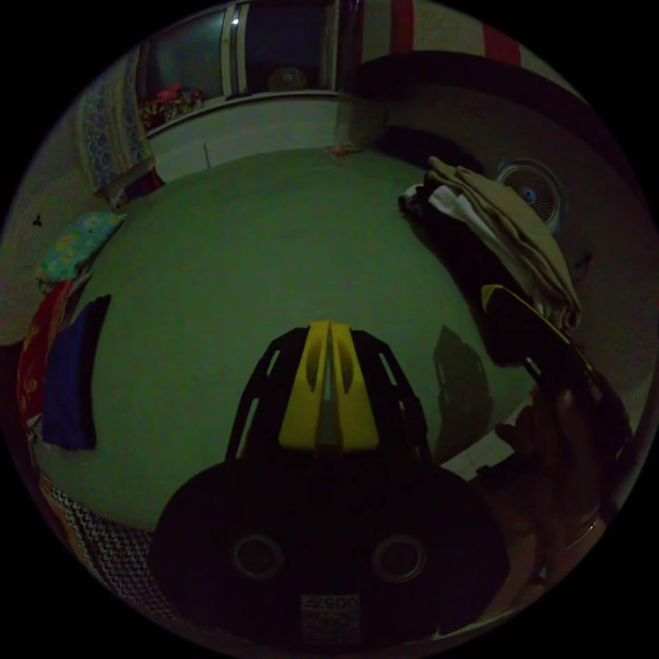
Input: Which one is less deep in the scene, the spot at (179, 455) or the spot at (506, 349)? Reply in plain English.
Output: The spot at (179, 455) is in front.
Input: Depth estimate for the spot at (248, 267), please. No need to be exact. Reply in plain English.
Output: Looks like 14 inches.
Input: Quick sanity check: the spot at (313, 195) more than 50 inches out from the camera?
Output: nope
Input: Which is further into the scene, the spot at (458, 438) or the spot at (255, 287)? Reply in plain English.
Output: The spot at (255, 287) is further away.
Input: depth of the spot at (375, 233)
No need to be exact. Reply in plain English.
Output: That's 17 inches.
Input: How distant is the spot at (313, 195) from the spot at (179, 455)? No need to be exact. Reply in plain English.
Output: Roughly 29 inches.
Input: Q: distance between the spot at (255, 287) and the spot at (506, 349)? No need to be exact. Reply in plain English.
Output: Roughly 19 inches in a straight line.
